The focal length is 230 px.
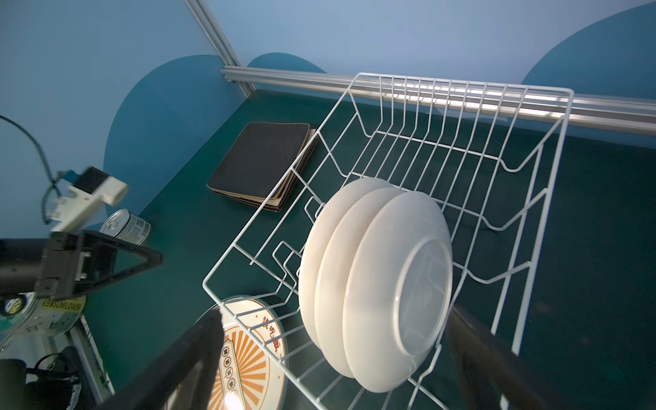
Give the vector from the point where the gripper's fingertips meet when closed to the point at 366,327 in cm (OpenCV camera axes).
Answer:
(3.2, 6.3, 10.3)

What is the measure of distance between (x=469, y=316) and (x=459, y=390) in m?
0.275

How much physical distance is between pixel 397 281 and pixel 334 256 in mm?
60

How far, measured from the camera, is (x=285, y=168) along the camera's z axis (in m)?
0.497

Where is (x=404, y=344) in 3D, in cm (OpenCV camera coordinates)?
(6.9, 13.7, 21.3)

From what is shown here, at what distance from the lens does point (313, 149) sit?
536mm

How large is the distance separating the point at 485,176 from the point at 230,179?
0.513m

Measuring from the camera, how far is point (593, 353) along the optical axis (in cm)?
25.2

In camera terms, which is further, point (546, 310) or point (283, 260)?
point (283, 260)

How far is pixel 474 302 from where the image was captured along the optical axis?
306mm

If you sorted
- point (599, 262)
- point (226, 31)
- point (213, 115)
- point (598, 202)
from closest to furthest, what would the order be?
point (599, 262)
point (598, 202)
point (226, 31)
point (213, 115)

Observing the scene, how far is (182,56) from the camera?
0.668 metres

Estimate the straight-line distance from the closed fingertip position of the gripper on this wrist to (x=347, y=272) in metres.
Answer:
0.110

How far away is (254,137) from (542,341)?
616 millimetres

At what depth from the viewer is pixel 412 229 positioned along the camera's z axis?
0.228 metres

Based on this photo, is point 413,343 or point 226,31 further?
point 226,31

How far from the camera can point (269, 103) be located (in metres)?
0.732

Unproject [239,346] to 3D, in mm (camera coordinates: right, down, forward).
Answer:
(-137, 228, 350)

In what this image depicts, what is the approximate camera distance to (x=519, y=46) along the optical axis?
351 millimetres

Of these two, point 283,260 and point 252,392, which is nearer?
point 252,392

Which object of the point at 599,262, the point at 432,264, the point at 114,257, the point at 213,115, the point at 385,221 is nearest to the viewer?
the point at 385,221

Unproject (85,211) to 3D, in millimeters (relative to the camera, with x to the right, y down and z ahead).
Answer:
(-292, 28, 276)

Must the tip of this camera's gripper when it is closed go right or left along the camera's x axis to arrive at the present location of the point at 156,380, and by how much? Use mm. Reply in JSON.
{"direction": "left", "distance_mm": 45}

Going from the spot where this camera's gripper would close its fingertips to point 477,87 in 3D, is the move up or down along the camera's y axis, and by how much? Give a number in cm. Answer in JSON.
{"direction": "up", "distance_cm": 20.3}

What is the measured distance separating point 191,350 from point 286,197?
0.405 m

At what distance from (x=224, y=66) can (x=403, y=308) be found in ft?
2.778

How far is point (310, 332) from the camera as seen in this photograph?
0.724 ft
